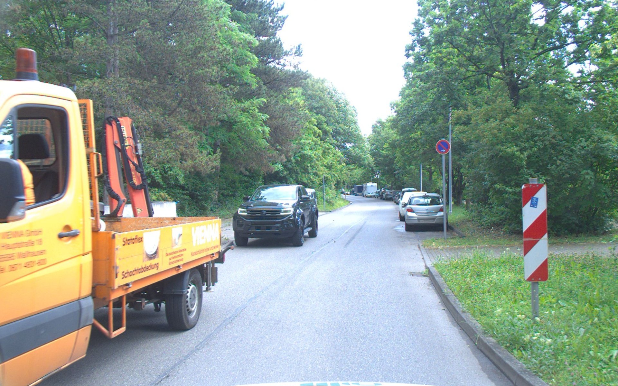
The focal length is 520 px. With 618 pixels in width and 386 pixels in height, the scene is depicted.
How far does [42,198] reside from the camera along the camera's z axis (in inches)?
116

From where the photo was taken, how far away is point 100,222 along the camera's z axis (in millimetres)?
3958

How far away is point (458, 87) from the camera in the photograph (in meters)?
20.1

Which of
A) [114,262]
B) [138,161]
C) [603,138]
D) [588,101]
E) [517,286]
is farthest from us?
[588,101]

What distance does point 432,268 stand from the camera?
32.7 ft

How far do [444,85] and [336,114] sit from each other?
5813cm

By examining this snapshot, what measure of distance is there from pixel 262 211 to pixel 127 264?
428 inches

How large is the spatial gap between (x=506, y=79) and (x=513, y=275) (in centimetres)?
1052

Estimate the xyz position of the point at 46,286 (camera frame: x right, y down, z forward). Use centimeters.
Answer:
(-169, 58, 328)

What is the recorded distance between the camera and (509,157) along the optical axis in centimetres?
1433

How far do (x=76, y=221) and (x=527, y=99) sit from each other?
54.9 ft

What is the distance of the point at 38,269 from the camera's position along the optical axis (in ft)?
10.5

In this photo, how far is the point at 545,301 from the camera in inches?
228

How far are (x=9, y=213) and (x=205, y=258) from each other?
124 inches

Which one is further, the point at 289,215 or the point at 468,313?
the point at 289,215

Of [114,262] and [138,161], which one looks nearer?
[114,262]

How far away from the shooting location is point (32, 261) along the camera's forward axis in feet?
10.5

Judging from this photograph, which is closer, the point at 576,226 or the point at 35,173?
the point at 35,173

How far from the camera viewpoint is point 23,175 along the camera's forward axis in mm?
3015

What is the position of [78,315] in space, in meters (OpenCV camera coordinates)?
(-1.63, 0.83, 3.61)

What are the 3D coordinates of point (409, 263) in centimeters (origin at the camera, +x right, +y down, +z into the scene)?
(208, 153, 1135)

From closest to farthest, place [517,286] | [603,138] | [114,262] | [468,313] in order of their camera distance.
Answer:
[114,262]
[468,313]
[517,286]
[603,138]

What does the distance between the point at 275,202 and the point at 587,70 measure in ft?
36.4
